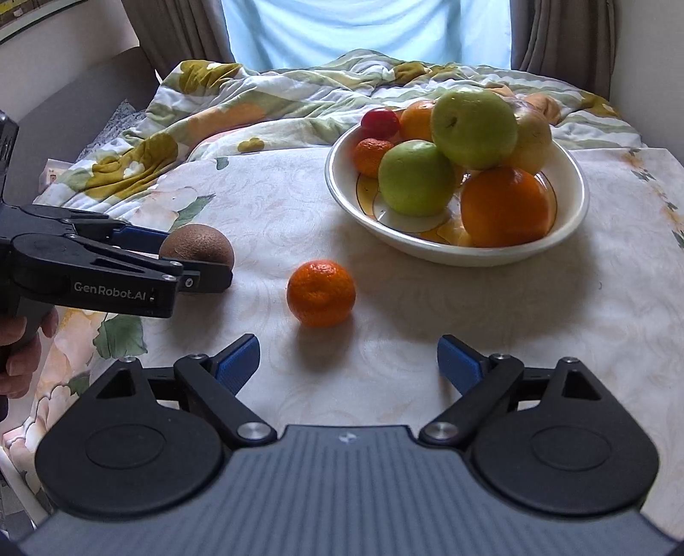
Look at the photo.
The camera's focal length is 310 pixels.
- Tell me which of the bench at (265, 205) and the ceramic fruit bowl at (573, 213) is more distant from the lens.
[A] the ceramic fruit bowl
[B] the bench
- [B]
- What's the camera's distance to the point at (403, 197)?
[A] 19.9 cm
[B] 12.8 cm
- [A]
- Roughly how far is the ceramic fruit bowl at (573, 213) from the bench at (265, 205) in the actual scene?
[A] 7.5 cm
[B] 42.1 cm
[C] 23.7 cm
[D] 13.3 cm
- [C]
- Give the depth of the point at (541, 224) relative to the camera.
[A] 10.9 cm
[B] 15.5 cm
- [B]
